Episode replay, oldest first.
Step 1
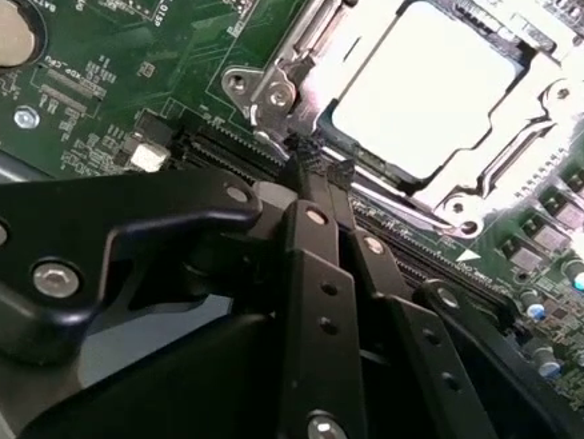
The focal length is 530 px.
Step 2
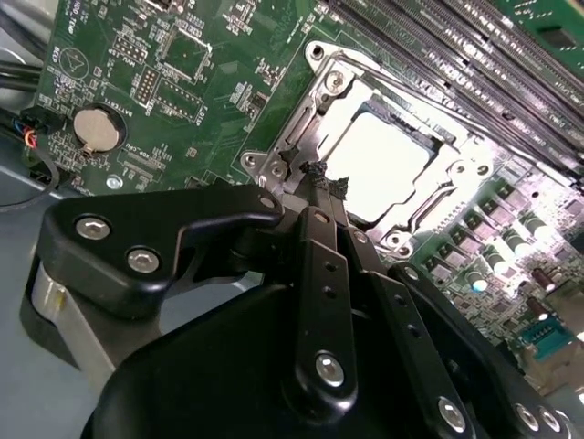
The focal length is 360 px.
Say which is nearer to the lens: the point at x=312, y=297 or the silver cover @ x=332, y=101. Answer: point at x=312, y=297
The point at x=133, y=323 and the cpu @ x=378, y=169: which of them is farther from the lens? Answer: cpu @ x=378, y=169
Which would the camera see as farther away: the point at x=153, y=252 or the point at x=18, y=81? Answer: point at x=18, y=81
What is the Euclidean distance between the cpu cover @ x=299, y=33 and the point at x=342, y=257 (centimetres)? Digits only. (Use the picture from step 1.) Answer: 6.8
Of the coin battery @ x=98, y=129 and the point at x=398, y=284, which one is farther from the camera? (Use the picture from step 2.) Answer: coin battery @ x=98, y=129
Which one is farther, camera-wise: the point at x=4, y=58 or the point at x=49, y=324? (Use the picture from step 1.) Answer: point at x=4, y=58
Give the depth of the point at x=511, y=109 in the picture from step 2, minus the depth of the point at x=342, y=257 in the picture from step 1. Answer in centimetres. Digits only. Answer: 3.1
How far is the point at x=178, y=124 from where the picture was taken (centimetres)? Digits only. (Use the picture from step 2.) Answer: 16.4
